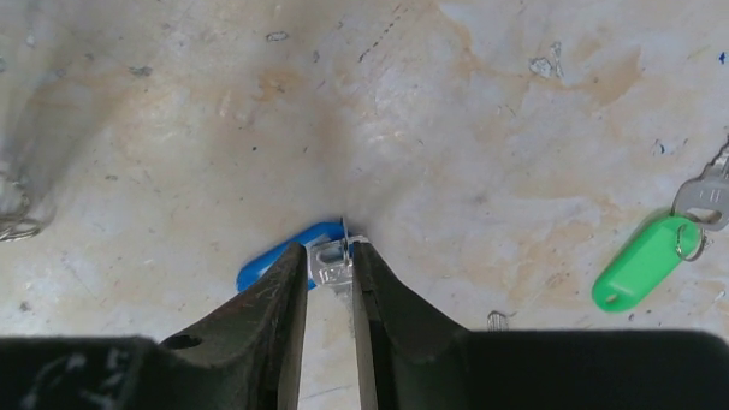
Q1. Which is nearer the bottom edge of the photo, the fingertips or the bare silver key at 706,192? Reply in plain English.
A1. The fingertips are nearer the bottom of the photo than the bare silver key at 706,192.

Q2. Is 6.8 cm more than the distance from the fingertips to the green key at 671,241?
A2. no

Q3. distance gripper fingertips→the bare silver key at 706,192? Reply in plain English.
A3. 15 cm in a straight line.

